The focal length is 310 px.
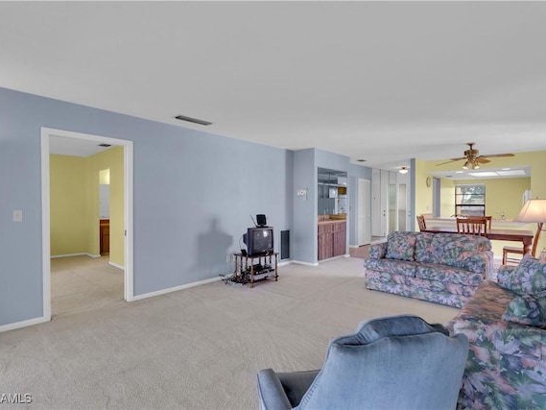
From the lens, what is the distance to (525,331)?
1652mm

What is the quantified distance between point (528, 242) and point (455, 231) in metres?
1.13

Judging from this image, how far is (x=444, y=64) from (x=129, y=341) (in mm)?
3721

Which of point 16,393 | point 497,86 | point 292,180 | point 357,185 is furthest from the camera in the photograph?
point 357,185

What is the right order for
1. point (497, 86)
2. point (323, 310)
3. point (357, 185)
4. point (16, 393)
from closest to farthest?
point (16, 393) < point (497, 86) < point (323, 310) < point (357, 185)

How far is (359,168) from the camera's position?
29.5ft

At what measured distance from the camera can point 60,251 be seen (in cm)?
718

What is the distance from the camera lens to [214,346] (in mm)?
2829

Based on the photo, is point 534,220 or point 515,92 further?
point 534,220

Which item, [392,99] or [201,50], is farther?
[392,99]

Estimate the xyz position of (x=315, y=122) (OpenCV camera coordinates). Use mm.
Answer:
(598, -1169, 4345)

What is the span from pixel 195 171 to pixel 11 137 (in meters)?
2.25

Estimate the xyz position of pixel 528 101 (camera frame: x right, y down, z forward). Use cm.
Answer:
(281, -114, 338)

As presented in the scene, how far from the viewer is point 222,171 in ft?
17.3

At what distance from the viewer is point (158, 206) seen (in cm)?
437

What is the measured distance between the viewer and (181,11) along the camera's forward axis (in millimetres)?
1814

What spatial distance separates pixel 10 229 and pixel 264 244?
128 inches

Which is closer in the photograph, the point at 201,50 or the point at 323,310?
the point at 201,50

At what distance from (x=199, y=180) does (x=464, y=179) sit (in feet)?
33.2

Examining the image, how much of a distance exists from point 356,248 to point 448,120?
5.13 m

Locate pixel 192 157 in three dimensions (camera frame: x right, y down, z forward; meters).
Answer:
(-1.26, -0.74, 4.79)

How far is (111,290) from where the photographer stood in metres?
4.54

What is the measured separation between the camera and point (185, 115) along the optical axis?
4.07 meters
